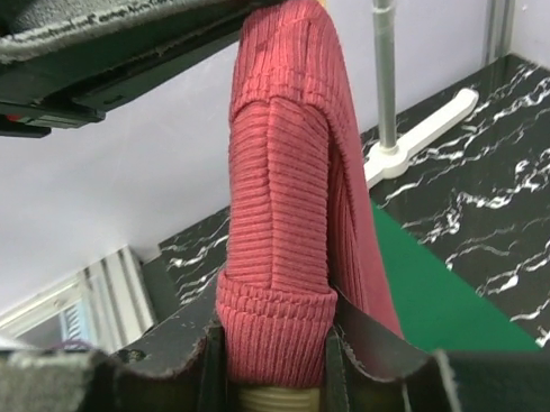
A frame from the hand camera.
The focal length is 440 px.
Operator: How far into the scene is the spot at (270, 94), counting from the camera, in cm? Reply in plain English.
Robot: Looking through the camera, the spot at (270, 94) is about 9.3 centimeters away.
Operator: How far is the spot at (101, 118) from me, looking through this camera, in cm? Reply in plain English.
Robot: From the lens, the spot at (101, 118) is about 12.2 centimeters away.
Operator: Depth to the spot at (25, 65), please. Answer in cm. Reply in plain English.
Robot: Seen from the camera, the spot at (25, 65) lies at a depth of 7.3 centimeters.
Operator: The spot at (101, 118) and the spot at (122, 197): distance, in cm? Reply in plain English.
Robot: The distance separating the spot at (101, 118) and the spot at (122, 197) is roughly 55.9 centimeters.
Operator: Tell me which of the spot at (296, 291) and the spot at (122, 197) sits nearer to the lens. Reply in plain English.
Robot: Looking at the spot at (296, 291) and the spot at (122, 197), the camera sits closer to the spot at (296, 291).
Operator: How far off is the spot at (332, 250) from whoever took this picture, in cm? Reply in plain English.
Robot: Measured from the camera, the spot at (332, 250) is 11.2 centimeters away.
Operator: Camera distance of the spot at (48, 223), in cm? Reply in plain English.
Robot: The spot at (48, 223) appears at a camera distance of 62.7 centimeters.
